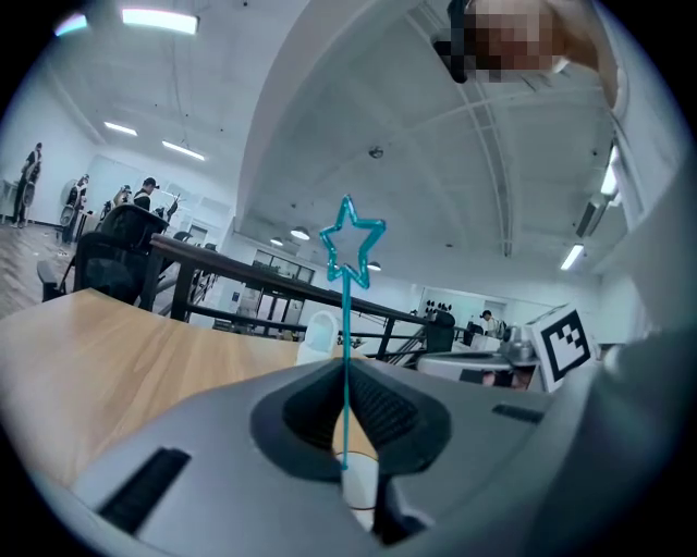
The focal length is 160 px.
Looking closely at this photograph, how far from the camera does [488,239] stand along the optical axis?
12.517 feet

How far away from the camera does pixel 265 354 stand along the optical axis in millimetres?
486

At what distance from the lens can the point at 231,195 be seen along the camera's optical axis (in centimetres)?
386.7

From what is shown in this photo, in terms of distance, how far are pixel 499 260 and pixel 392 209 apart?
405.5 cm

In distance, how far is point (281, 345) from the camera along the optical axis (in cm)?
60.3

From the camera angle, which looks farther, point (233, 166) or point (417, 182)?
point (233, 166)

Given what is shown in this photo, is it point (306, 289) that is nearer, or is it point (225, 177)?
point (306, 289)

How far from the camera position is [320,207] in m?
4.81

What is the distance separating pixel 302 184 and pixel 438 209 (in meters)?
3.45

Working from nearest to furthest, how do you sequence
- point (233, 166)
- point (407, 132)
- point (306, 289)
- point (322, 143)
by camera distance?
point (306, 289)
point (407, 132)
point (322, 143)
point (233, 166)

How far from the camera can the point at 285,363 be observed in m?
0.48

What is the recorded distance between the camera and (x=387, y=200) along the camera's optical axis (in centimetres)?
376.2

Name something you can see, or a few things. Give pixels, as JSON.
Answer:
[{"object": "thin teal star stick", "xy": [346, 325]}]

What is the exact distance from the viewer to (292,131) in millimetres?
2277

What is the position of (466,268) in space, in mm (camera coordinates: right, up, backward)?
(4171, 330, -5035)

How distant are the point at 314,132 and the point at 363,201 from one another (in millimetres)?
2121

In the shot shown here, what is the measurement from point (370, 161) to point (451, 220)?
8.303 feet

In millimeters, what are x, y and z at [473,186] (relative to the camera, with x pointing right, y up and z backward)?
(2370, 1727, -2426)
